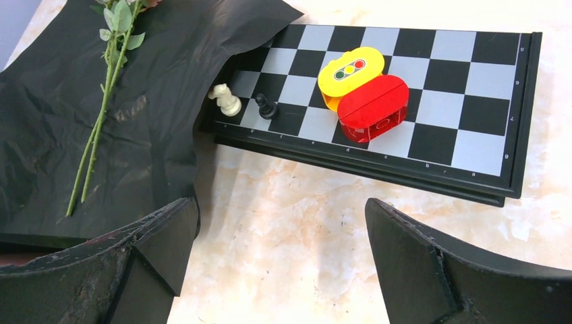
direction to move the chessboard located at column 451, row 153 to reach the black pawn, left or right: left
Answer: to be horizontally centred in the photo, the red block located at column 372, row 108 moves left.
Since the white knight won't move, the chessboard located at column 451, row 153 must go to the left in the image to meet it.
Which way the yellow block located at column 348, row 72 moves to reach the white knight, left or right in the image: left.
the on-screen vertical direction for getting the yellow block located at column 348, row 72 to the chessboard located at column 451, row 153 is down
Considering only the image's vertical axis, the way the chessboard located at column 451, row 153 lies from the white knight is down.
